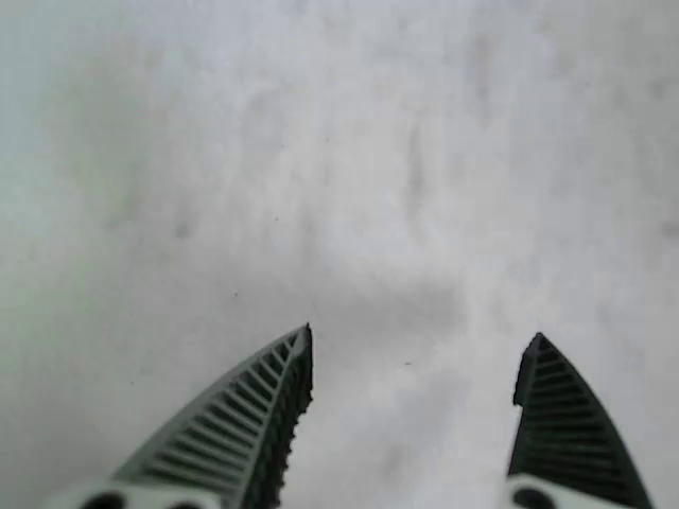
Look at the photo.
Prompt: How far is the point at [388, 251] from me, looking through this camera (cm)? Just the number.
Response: 13.5

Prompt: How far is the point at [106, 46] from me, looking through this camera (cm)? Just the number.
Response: 14.5

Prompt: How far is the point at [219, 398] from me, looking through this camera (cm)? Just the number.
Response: 9.7

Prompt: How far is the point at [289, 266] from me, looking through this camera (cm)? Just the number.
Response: 13.9

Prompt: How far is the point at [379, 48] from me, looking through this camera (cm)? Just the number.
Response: 13.4

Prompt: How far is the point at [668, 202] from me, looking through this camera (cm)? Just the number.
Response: 12.6

